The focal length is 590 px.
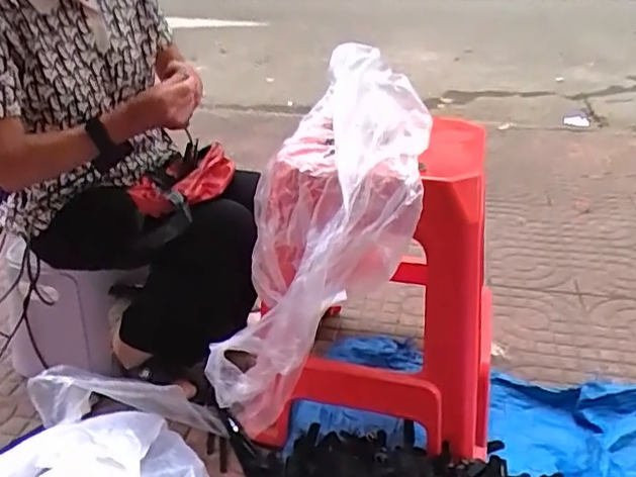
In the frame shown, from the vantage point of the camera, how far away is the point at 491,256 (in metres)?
1.589

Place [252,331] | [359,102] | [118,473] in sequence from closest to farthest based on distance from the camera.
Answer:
[118,473] < [252,331] < [359,102]

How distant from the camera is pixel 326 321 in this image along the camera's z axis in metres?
1.336

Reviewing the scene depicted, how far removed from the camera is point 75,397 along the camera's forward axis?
3.154 feet

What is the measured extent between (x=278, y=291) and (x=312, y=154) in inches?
8.29

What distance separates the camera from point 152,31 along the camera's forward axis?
3.559ft

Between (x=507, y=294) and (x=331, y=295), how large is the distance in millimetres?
790

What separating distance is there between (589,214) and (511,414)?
3.501ft

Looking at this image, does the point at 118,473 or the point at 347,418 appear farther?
the point at 347,418

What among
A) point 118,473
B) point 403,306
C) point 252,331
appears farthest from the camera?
point 403,306

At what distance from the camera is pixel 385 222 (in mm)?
814

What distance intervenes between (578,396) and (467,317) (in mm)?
343

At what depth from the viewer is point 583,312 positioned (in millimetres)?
1430

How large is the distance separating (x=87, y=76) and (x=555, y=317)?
112.2cm

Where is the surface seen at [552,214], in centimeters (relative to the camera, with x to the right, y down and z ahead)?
(74.4, -7.5, 188.2)

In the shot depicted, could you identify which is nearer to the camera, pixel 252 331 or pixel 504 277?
pixel 252 331

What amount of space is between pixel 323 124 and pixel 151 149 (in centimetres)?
35.9

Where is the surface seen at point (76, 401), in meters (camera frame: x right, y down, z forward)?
(-0.392, 0.265, 0.963)

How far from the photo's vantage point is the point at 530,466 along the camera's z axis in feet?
3.269

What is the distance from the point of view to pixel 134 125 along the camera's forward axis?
2.941ft

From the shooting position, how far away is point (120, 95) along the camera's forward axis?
105.1 cm

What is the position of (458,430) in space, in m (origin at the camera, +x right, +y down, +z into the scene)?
(0.241, 0.329, 1.019)
